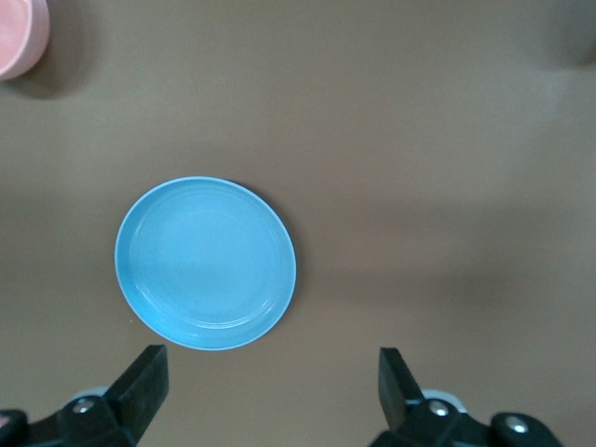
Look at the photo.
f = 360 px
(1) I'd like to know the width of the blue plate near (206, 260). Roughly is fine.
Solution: 20 centimetres.
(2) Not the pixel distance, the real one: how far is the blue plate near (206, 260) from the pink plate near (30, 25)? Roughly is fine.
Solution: 27 centimetres.
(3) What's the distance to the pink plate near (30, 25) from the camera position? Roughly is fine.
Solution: 31 centimetres.
